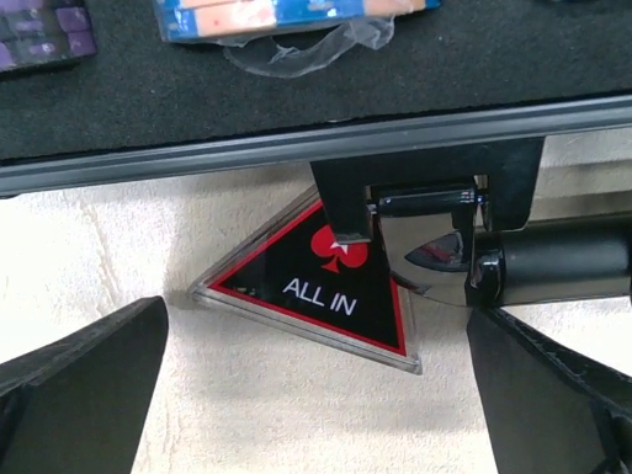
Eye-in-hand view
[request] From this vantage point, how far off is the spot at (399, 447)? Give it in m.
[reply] It's roughly 0.174 meters from the lens.
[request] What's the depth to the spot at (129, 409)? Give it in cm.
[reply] The camera is 12.5 centimeters from the spot at (129, 409).
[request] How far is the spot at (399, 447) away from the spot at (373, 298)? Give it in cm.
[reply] Around 6.0 centimeters.
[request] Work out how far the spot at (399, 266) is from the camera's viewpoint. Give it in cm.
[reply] The depth is 11.5 centimeters.
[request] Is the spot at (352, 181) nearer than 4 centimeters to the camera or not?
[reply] no
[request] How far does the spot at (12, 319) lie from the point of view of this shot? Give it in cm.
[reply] 16.8 centimeters.
